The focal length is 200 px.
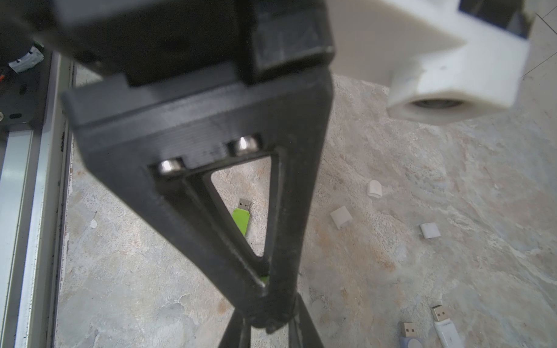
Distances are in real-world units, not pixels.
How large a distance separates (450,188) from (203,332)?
346mm

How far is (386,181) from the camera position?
28.0cm

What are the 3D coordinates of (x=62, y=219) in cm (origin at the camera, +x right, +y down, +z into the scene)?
(-21.6, 4.2, 19.2)

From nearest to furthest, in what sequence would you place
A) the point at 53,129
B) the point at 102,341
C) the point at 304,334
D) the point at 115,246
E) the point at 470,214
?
the point at 304,334, the point at 102,341, the point at 115,246, the point at 53,129, the point at 470,214

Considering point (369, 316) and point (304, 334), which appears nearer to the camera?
point (304, 334)

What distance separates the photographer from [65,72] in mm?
260

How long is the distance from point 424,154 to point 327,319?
10.10 inches

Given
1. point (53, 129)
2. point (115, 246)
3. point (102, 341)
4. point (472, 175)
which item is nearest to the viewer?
point (102, 341)

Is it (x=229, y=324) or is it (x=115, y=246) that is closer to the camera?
(x=229, y=324)

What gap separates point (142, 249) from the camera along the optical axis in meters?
0.193

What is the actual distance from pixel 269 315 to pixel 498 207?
1.231 ft

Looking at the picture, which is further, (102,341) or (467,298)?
(467,298)

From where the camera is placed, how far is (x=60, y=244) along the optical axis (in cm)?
18.3

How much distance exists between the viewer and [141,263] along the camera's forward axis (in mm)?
188

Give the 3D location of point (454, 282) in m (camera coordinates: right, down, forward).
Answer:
(0.200, 0.116, 0.238)

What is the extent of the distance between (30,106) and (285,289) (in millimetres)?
333

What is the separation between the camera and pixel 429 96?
6.5 centimetres

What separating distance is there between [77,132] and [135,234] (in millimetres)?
195

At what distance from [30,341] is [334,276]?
10.61 inches

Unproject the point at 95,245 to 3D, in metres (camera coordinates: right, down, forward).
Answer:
(-0.178, 0.065, 0.187)

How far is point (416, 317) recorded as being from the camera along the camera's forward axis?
0.214m

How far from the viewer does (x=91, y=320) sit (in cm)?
16.3

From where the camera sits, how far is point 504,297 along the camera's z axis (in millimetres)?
241
